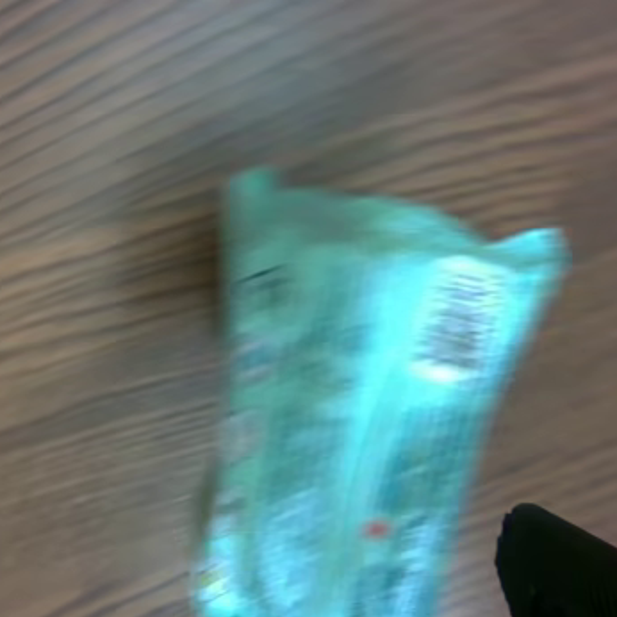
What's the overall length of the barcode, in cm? 3.0
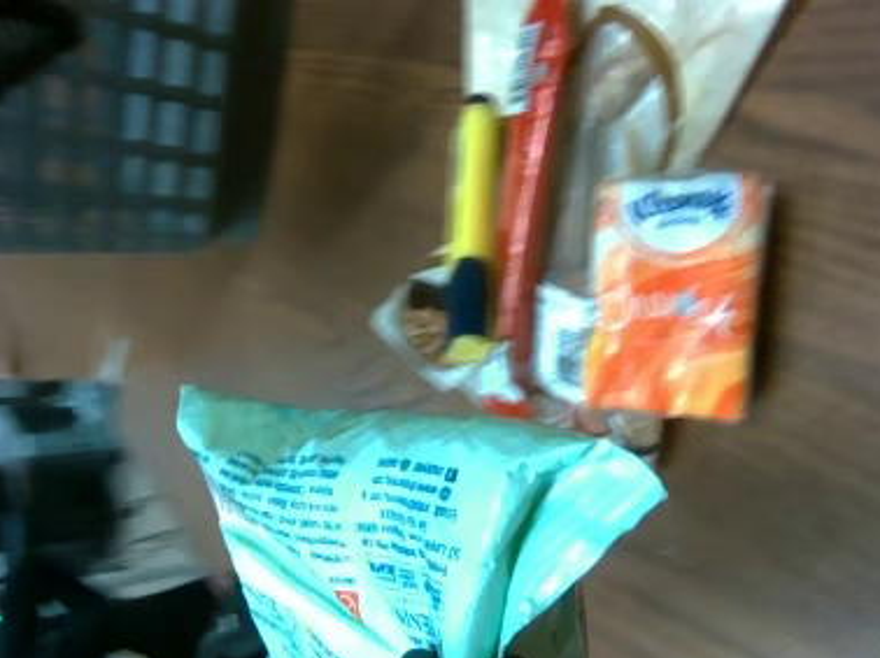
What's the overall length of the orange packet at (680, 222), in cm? 7.3
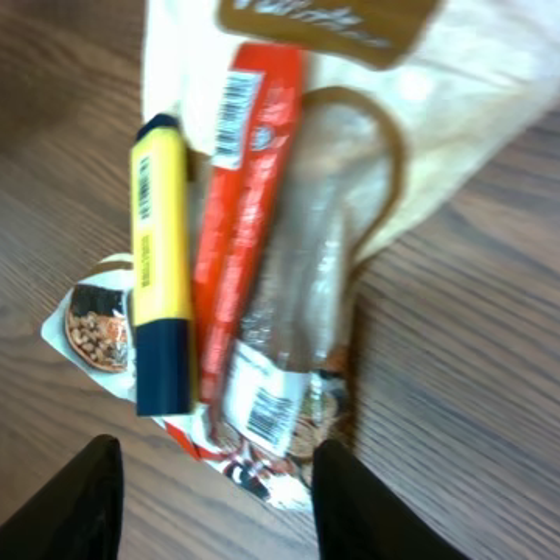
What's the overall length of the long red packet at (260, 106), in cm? 10.7
